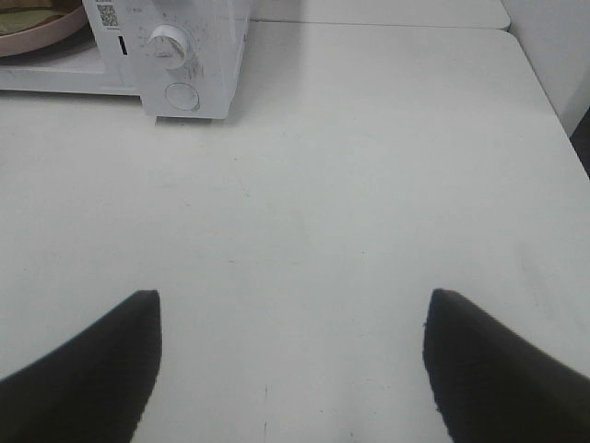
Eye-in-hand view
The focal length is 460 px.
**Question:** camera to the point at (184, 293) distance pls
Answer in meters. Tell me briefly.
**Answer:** Estimated at 0.400 m.

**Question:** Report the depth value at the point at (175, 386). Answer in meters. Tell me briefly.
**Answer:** It's about 0.351 m away.

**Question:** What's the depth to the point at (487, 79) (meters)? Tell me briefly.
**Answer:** Close to 0.607 m.

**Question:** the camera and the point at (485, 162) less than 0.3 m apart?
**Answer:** No.

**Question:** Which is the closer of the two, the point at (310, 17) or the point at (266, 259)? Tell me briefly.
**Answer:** The point at (266, 259) is in front.

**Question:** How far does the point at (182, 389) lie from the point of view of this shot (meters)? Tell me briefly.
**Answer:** It's 0.350 m away.

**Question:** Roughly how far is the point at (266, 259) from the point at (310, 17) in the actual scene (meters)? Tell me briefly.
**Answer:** Straight line: 0.435 m.

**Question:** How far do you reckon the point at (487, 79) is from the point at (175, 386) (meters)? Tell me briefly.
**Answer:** 0.521 m

